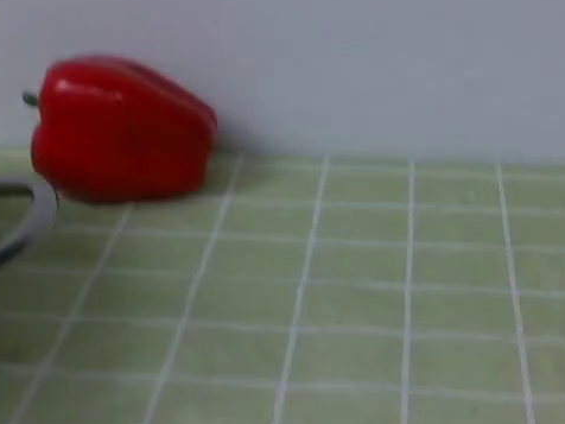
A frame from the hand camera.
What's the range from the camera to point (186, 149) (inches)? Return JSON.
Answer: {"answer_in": 19.9}
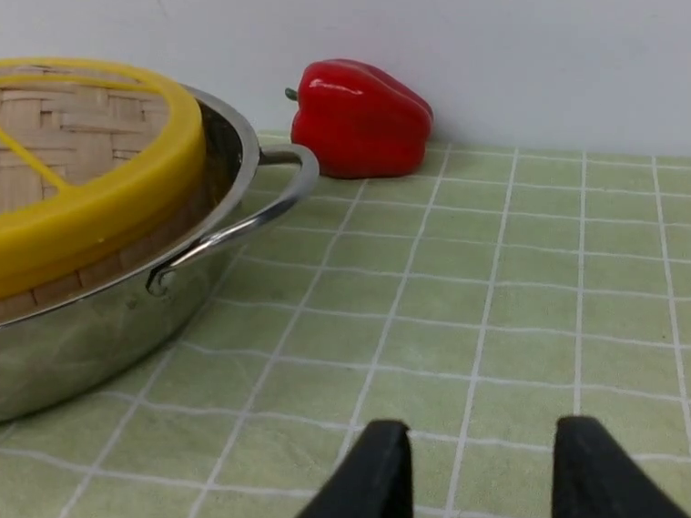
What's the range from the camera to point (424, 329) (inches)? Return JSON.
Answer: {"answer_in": 14.9}
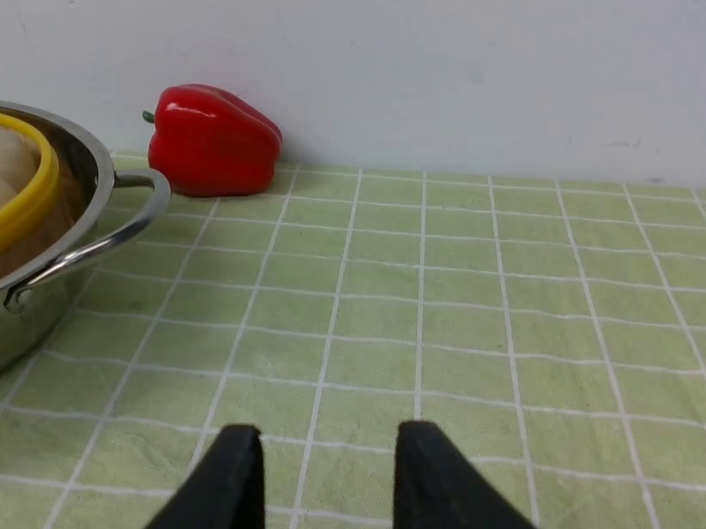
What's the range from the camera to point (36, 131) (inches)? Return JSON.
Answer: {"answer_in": 15.3}
